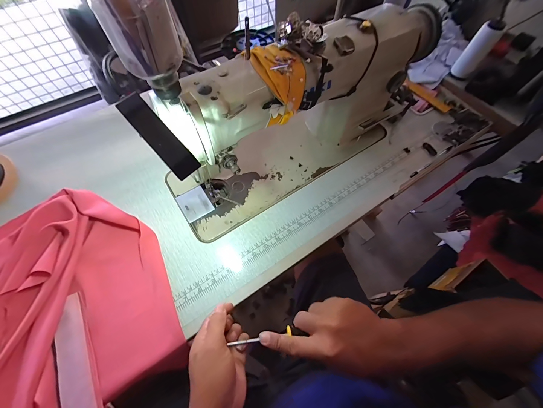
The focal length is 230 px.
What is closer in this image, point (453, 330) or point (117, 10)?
point (117, 10)

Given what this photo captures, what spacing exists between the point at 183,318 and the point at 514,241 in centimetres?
81.9

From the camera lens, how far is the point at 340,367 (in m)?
0.262

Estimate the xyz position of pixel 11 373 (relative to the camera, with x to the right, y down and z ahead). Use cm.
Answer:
(-35.7, 23.3, 32.2)

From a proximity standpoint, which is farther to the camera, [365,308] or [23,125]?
[23,125]

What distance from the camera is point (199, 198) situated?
457 millimetres

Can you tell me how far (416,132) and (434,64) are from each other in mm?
216

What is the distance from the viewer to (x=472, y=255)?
71.2 centimetres

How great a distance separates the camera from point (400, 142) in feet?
1.748

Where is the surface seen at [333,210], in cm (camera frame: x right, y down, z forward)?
(11.8, 1.3, 45.1)

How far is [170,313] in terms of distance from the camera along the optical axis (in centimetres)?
36.7

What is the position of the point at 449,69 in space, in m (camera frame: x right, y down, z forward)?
(0.454, -0.344, 0.599)

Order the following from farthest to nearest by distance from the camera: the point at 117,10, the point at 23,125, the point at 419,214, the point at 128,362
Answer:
1. the point at 23,125
2. the point at 419,214
3. the point at 128,362
4. the point at 117,10

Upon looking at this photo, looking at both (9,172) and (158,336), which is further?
(9,172)

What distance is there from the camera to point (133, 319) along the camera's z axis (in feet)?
1.188

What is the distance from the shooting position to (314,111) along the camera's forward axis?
0.489m

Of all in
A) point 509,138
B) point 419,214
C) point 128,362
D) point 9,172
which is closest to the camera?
point 128,362

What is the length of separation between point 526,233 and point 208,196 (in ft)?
2.612

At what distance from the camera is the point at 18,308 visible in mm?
357

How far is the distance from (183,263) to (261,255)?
13.5 centimetres

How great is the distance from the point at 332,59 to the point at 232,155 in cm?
20.0

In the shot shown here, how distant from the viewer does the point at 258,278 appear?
0.395 metres

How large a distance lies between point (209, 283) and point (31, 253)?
0.286m
